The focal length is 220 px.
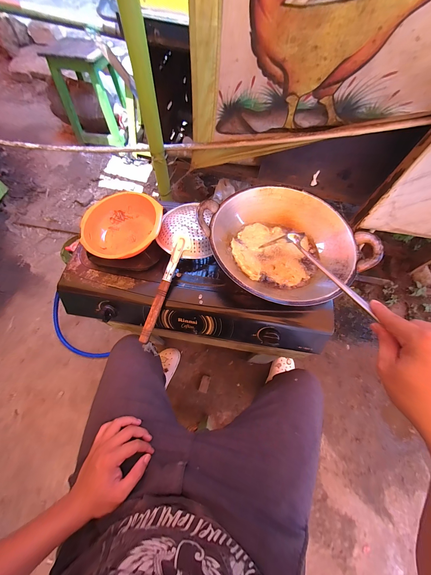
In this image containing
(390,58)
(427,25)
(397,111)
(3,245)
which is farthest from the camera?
(3,245)

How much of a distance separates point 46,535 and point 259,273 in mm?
549

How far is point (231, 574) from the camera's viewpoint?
0.896 ft

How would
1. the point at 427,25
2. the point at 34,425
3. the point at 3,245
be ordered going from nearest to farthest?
the point at 427,25, the point at 34,425, the point at 3,245

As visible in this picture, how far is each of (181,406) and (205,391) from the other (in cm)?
12.2

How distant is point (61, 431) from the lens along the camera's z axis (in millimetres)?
892

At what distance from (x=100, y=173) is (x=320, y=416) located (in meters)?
1.71

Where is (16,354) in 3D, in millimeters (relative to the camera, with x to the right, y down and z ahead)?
(-934, 313, 1021)

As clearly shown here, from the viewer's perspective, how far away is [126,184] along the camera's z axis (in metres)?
1.43

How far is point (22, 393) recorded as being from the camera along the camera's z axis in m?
0.96

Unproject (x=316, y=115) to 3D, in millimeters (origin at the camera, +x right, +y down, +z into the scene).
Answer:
(332, -565, 714)

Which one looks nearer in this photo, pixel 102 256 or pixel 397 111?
pixel 102 256

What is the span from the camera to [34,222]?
1.31 metres

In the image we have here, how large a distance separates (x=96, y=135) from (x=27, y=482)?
1.77 metres

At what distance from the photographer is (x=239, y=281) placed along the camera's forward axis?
1.445ft

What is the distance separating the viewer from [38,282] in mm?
1214

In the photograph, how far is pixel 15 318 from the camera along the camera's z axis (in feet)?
3.54

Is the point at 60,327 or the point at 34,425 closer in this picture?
the point at 34,425

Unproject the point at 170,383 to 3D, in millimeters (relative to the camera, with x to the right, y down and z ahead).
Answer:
(-208, 443, 1003)

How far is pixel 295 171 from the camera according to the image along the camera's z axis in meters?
1.03

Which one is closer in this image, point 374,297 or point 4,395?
point 4,395

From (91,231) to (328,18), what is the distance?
2.500 ft

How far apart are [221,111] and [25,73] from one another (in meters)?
1.79
